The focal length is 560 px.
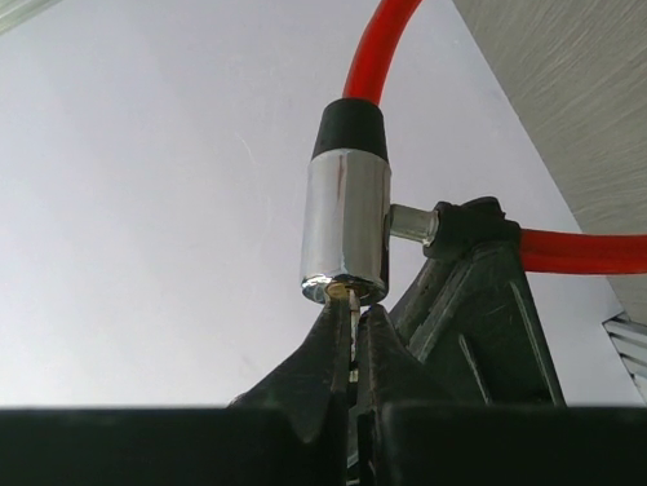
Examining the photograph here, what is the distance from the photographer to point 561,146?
53.2cm

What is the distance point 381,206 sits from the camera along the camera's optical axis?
156mm

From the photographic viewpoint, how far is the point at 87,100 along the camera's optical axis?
28.85 inches

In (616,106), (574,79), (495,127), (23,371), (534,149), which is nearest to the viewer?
(616,106)

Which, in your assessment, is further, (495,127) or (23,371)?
(23,371)

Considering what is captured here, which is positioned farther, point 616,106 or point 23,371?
point 23,371

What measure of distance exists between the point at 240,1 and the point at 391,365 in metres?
0.710

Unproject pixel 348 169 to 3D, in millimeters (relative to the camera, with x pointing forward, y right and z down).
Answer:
(156, 7, -20)

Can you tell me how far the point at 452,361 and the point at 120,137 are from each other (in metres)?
0.647

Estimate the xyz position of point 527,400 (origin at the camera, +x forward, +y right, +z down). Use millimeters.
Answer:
(184, 70, 53)

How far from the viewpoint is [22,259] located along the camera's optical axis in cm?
73.6

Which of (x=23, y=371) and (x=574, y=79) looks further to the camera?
(x=23, y=371)

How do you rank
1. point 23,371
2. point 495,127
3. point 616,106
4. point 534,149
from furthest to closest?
point 23,371, point 495,127, point 534,149, point 616,106

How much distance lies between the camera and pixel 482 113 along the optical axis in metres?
0.688

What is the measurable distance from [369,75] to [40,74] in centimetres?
68.6

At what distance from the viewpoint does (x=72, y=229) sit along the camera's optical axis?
731 millimetres

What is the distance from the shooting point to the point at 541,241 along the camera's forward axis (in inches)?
6.79

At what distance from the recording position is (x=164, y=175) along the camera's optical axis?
28.43 inches

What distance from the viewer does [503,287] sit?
0.166 m

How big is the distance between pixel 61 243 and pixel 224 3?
14.49 inches

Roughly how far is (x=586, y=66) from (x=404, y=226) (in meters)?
0.329

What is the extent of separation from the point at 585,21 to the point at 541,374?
0.306 meters

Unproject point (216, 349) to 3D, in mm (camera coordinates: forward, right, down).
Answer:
(713, -133, 134)
